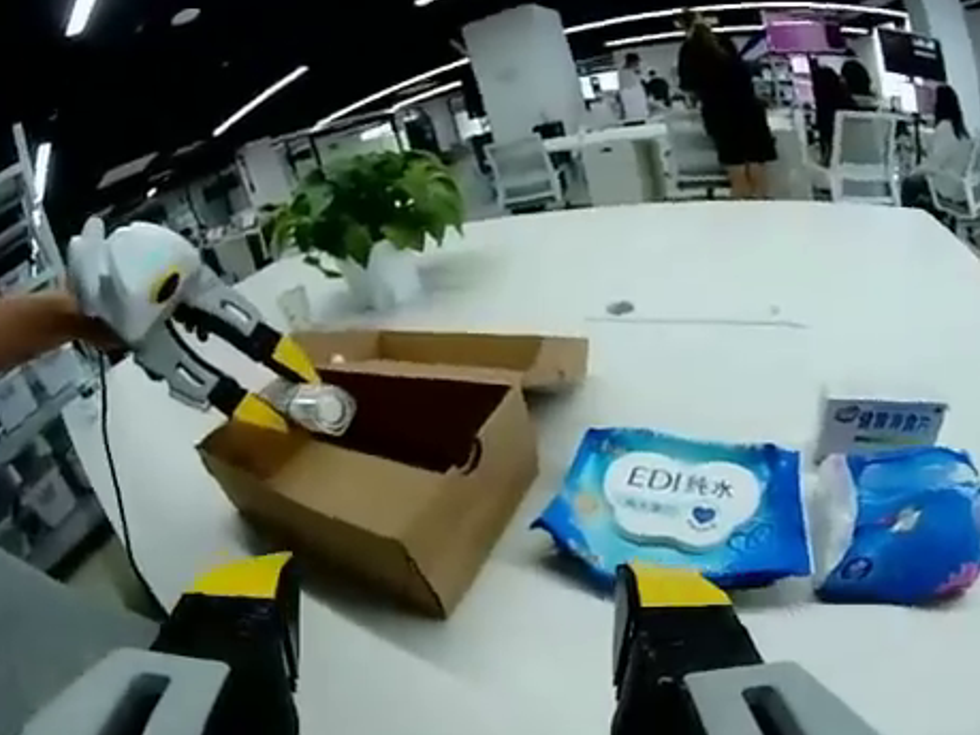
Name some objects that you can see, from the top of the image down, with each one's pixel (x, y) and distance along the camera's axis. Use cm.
1. white office chair: [690, 165]; 263.7 cm
2. white office chair: [524, 176]; 329.0 cm
3. green potted plant: [364, 219]; 74.1 cm
4. brown cardboard box: [436, 458]; 41.7 cm
5. blue tissue pack: [729, 513]; 23.6 cm

